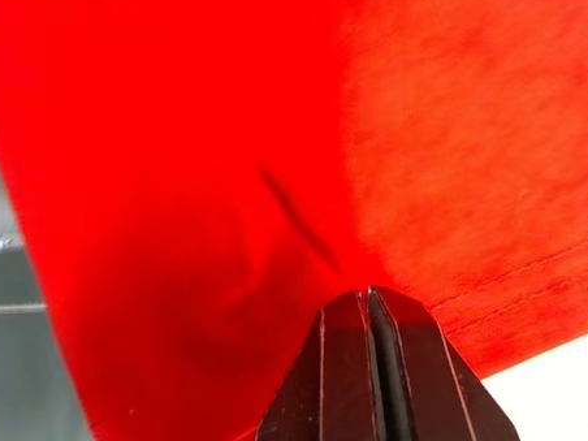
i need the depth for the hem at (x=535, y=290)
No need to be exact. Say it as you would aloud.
ninety-nine millimetres
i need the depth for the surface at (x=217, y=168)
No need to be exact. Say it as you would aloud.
one hundred millimetres
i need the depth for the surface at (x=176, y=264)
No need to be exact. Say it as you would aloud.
ninety-nine millimetres
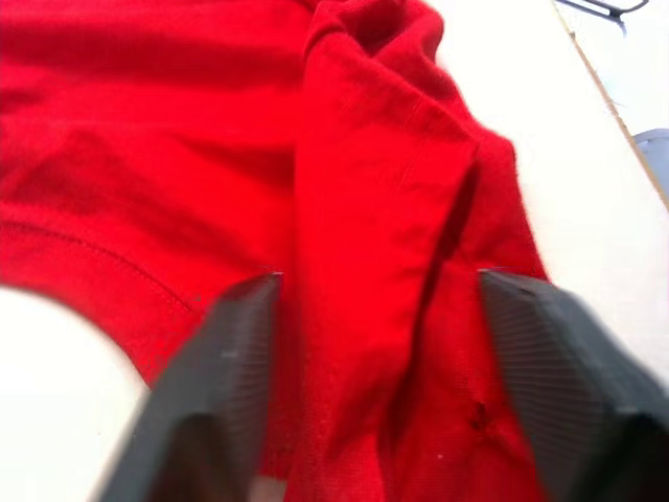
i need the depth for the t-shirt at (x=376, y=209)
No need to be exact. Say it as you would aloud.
ninety-five millimetres
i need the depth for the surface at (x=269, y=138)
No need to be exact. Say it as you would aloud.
one hundred thirteen millimetres
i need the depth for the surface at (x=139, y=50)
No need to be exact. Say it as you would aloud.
one hundred twenty-three millimetres
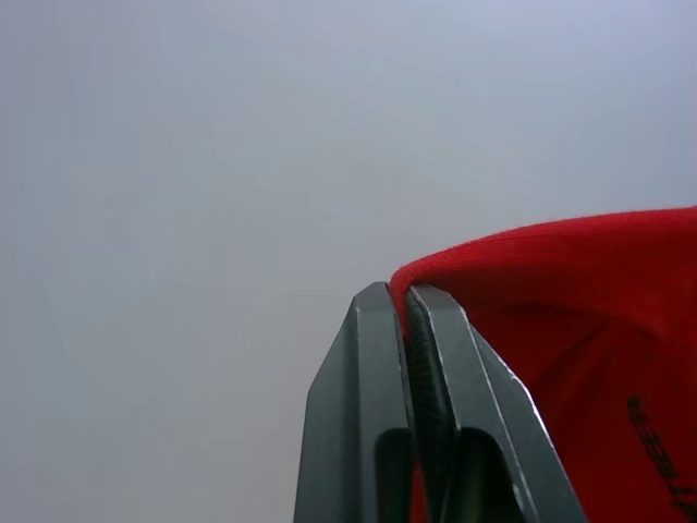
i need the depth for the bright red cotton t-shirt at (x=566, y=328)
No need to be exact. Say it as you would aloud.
one hundred eleven millimetres
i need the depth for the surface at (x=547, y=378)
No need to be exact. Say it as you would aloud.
one hundred eighteen millimetres
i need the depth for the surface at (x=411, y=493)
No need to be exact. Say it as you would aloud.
sixty-two millimetres
